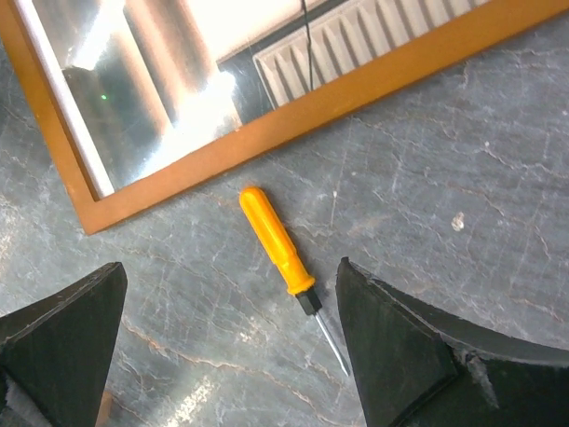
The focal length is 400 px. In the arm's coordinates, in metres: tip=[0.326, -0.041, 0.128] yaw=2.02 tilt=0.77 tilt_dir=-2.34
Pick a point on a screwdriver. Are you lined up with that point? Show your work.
Screwdriver: at (261, 214)
Where the gripper would land, going straight down: (290, 220)
Offset right in the picture ≈ -0.015 m
Offset up in the picture ≈ 0.005 m
Picture right, in the arm's axes = (cos(yaw), sin(yaw)) = (cos(2.02), sin(2.02)) = (-0.434, 0.901)
Picture up, in the arm's axes = (-sin(yaw), cos(yaw)) = (-0.901, -0.434)
Move = offset right × picture right + offset up × picture up = -0.015 × (-0.434, 0.901) + 0.005 × (-0.901, -0.434) = (0.002, -0.016) m
Target = tip + move = (0.326, -0.041) + (0.002, -0.016) = (0.328, -0.057) m
Distance to move = √(0.002² + (-0.016)²) = 0.016 m
Lined up (within 0.02 m)? 0.016 < 0.02, so yes
